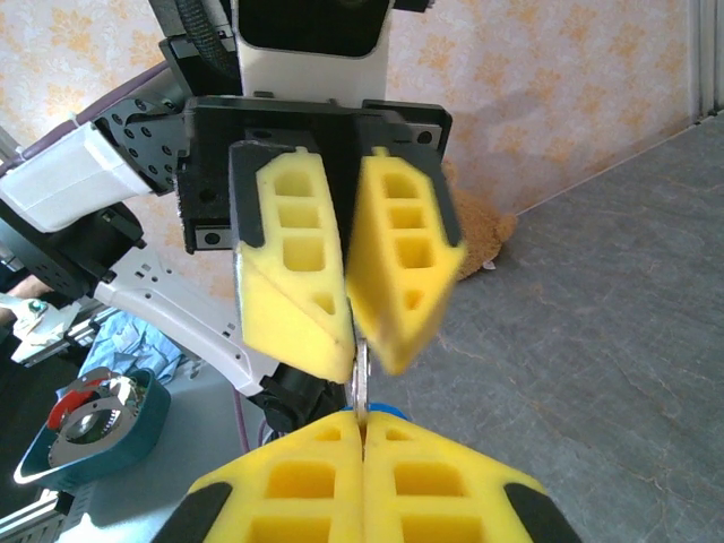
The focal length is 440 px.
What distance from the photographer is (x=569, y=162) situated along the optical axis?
787 millimetres

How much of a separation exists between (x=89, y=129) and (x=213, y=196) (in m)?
0.184

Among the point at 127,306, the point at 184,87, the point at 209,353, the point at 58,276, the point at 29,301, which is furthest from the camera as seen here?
the point at 29,301

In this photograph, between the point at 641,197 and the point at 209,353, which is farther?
the point at 641,197

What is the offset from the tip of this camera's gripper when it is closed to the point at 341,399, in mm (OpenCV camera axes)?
(-33, 135, 476)

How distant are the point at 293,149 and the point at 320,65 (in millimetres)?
42

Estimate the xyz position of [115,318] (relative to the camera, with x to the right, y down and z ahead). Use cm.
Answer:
(-62.2, 12.6, 109.0)

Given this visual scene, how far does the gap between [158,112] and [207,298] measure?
11.05 inches

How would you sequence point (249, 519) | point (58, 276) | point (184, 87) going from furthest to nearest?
1. point (58, 276)
2. point (184, 87)
3. point (249, 519)

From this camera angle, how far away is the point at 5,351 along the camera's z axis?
1464 millimetres

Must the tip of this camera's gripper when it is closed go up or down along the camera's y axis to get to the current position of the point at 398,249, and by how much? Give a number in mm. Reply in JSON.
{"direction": "up", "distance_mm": 40}

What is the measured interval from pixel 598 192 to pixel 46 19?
80.7cm

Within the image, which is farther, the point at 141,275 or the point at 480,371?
the point at 480,371

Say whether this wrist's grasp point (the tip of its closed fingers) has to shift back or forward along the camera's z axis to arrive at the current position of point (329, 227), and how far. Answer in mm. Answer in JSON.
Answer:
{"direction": "forward", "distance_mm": 24}

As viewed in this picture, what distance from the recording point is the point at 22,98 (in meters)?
0.597

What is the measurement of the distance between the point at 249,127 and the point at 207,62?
104 millimetres

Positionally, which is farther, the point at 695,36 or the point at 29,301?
the point at 29,301

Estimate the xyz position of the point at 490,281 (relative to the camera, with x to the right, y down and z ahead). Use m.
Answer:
(0.184, 0.020, 0.657)

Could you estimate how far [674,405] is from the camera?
422mm

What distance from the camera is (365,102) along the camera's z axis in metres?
0.173

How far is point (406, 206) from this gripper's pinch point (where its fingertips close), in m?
0.064

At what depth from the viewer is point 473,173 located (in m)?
0.768

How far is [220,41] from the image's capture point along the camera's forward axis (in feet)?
0.658

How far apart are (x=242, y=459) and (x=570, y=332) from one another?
21.07 inches

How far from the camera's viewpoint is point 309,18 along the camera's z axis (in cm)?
13.2

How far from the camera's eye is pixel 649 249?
57.0 centimetres

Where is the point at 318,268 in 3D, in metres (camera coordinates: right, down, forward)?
(-0.013, 0.000, 0.117)
